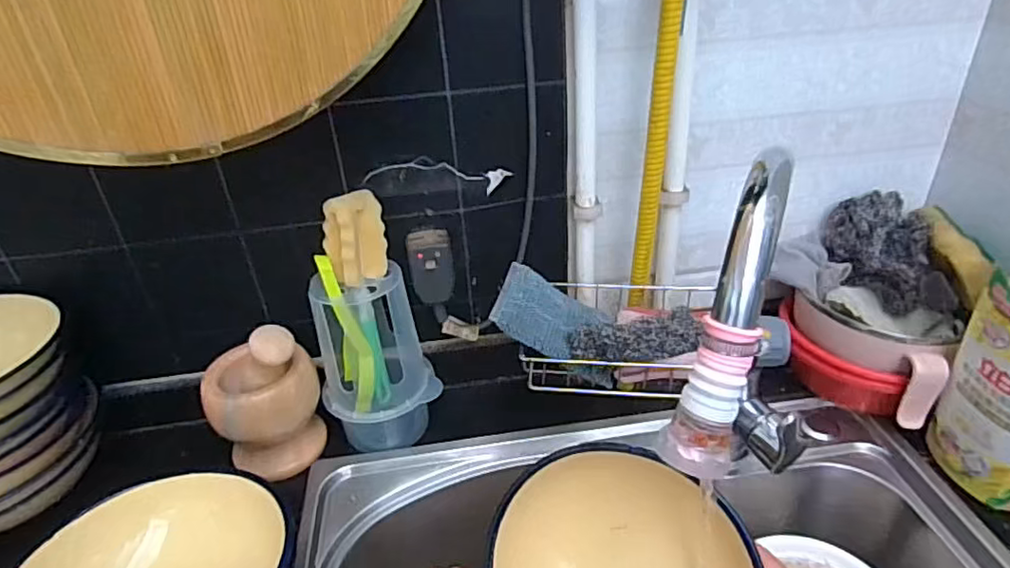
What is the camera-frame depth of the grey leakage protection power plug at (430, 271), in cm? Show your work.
Edges: (426, 228), (437, 305)
Actual size across the line of sight ~ 7.8 cm
Size in the image = sqrt((437 - 426)**2 + (305 - 228)**2) = 78 px
Focal length ~ 610 px
Depth = focal length * actual size / size in the image = 610 * 7.8 / 78 = 61.0 cm
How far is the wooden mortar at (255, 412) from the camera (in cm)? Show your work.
Edges: (233, 347), (305, 470)
Actual size across the line of sight ~ 14.0 cm
Size in the image = sqrt((305 - 233)**2 + (470 - 347)**2) = 143 px
Depth = focal length * actual size / size in the image = 610 * 14.0 / 143 = 59.7 cm
